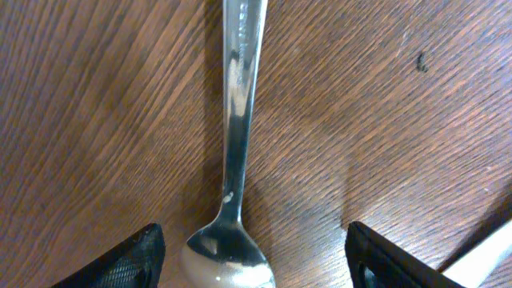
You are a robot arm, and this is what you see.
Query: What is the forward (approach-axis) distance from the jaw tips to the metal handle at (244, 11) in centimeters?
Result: approximately 1.8 centimetres
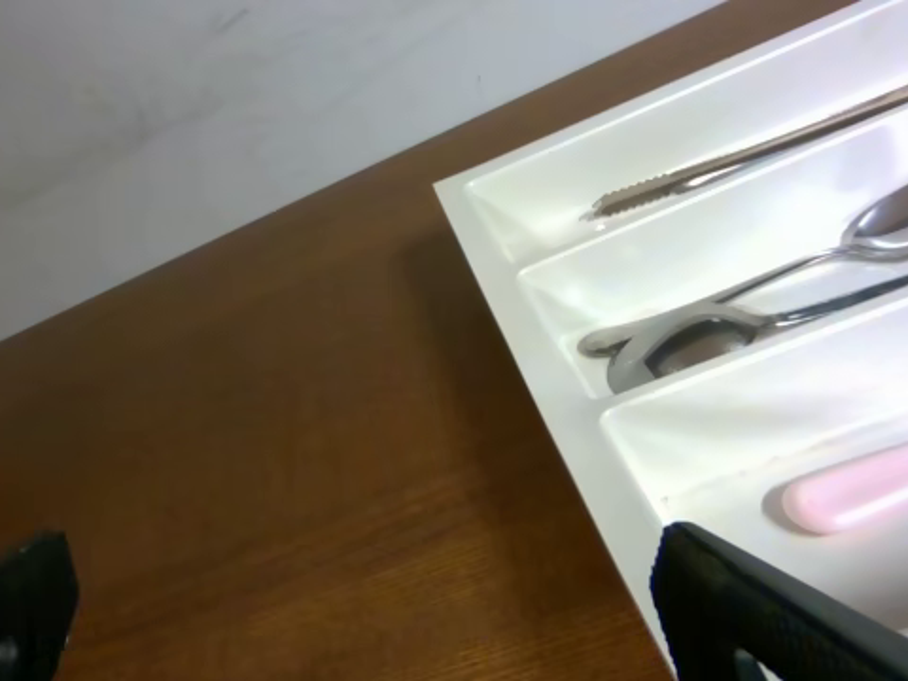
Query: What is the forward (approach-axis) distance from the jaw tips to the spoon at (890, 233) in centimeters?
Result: approximately 20.5 centimetres
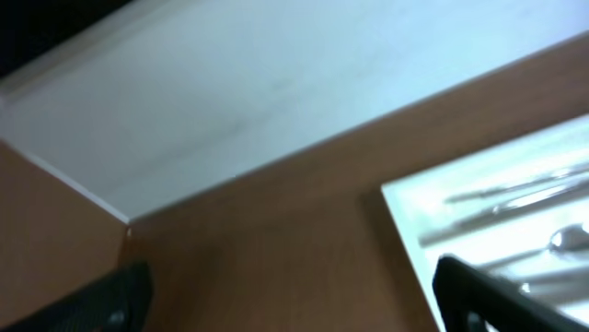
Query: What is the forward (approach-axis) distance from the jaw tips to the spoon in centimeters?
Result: approximately 21.9 centimetres
